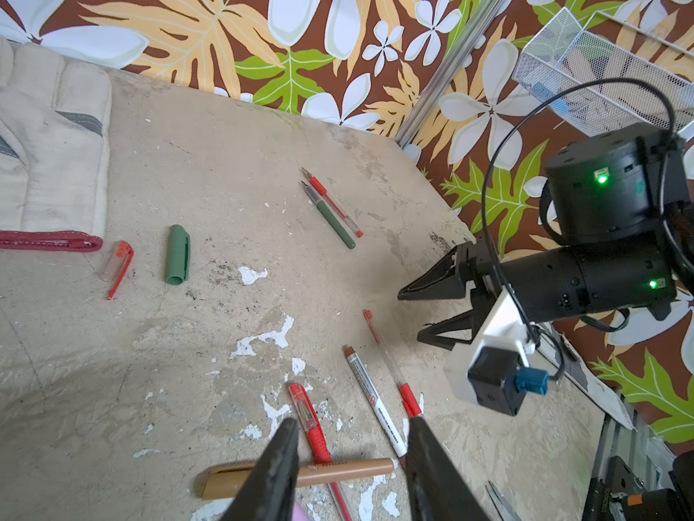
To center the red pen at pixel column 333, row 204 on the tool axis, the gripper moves 2.9cm left and 3.9cm down.
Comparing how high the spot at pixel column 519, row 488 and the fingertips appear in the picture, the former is lower.
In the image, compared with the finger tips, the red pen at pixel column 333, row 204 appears higher.
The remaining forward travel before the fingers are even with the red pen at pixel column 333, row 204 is 37.8cm.
